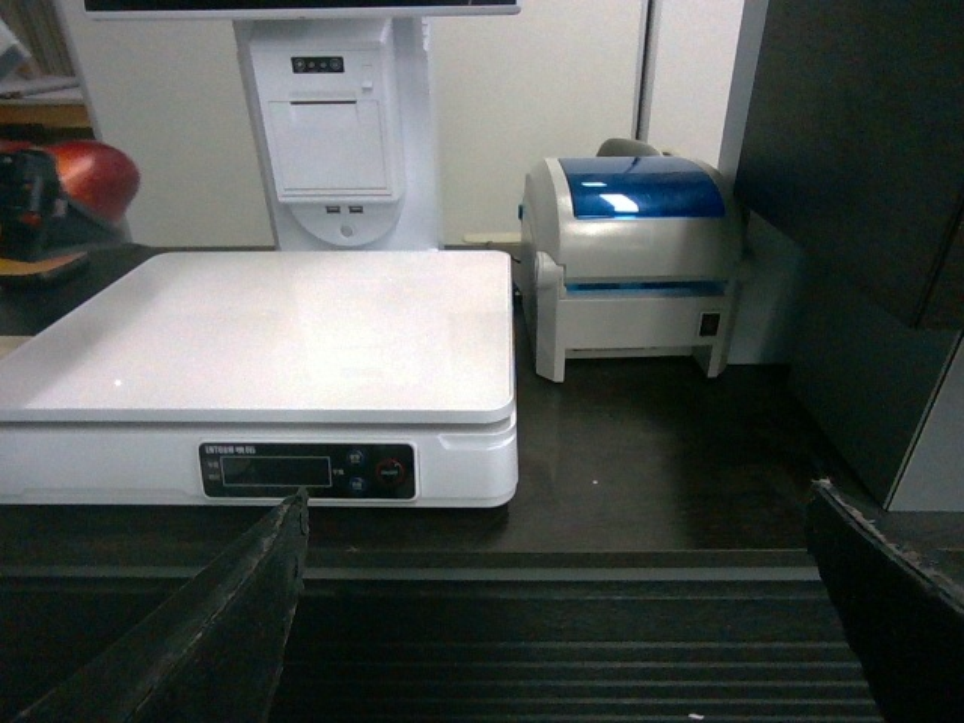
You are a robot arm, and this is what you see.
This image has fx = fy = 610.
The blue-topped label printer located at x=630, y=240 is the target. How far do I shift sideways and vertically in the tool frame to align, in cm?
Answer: right: 9.8cm, down: 8.5cm
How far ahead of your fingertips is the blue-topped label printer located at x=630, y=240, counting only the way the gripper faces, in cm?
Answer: 41.3cm
